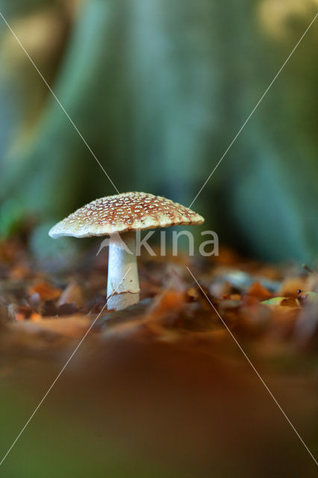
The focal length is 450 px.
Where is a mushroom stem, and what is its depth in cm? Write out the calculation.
Position in the image: (122, 272)
Opposite edges: (121, 309), (123, 232)
Size in pixels = sqrt((123 - 121)**2 + (309 - 232)**2) = 77 px
Real size ~ 5.9 cm
Depth = focal length * real size / size in pixels = 450 * 5.9 / 77 = 34.5 cm
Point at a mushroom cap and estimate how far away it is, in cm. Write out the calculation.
Position in the image: (125, 216)
Opposite edges: (51, 228), (201, 216)
Size in pixels = sqrt((201 - 51)**2 + (228 - 216)**2) = 150 px
Real size ~ 10.2 cm
Depth = focal length * real size / size in pixels = 450 * 10.2 / 150 = 30.6 cm
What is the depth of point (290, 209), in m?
0.456
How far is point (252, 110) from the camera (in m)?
0.471
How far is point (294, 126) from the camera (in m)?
0.453
